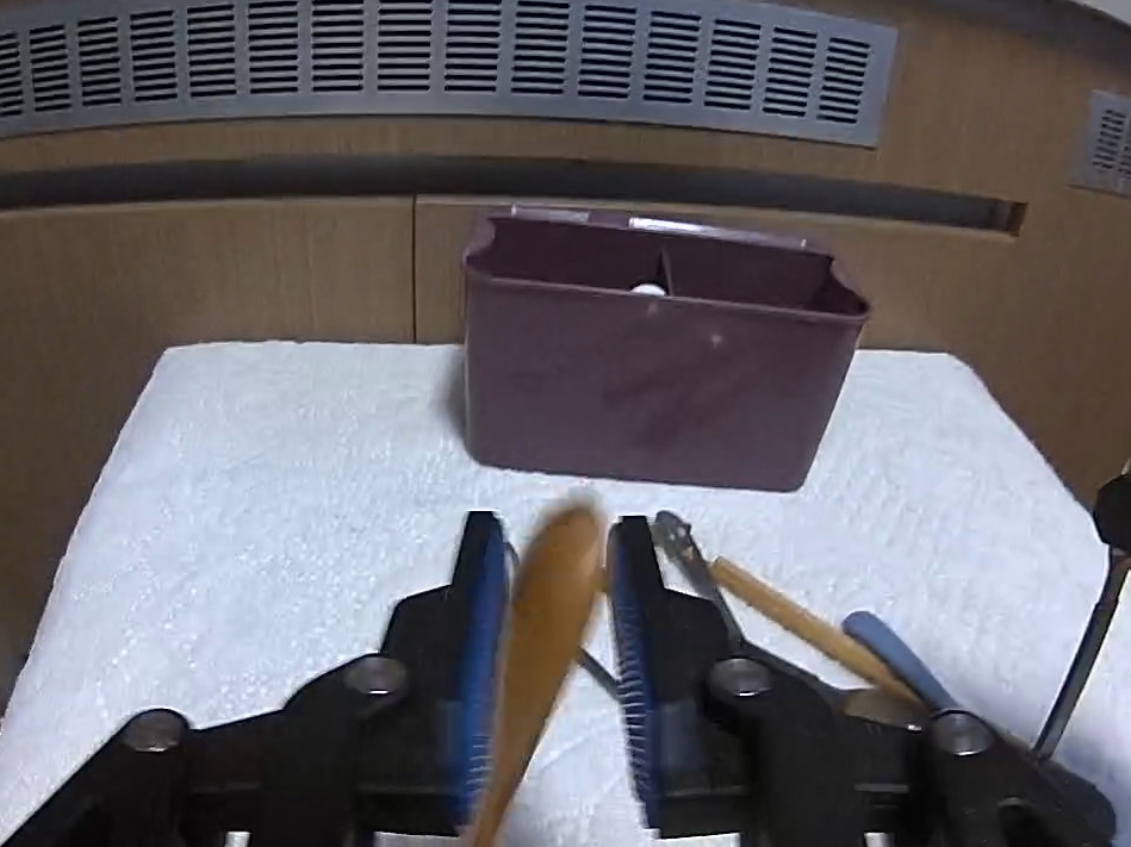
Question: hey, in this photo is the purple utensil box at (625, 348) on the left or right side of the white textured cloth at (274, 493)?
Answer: right

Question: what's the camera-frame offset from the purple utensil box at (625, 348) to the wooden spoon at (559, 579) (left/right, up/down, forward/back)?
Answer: 0.031m left / 0.039m down / 0.200m back

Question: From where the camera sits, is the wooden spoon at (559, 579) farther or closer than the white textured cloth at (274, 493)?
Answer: closer

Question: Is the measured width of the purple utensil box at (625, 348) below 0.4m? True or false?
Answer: true

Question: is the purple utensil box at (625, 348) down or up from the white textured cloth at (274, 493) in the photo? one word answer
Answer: up

